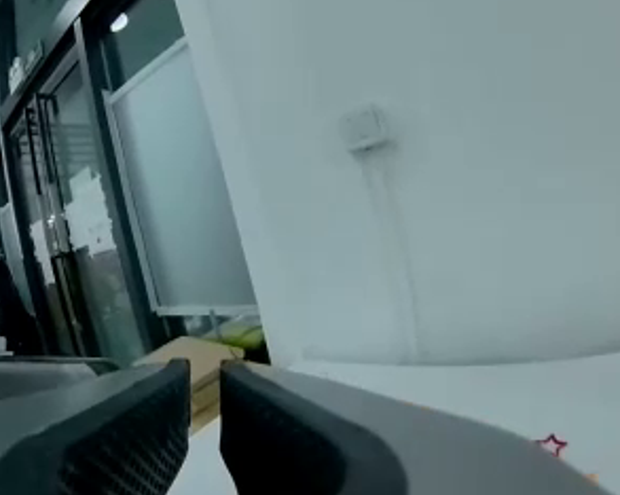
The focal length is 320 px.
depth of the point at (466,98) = 24 inches
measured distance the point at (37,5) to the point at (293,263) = 126 inches
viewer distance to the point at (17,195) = 80 inches
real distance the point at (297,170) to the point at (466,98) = 16 inches
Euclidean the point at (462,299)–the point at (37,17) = 135 inches
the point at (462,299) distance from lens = 27 inches
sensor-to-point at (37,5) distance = 63 inches
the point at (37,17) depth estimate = 64 inches
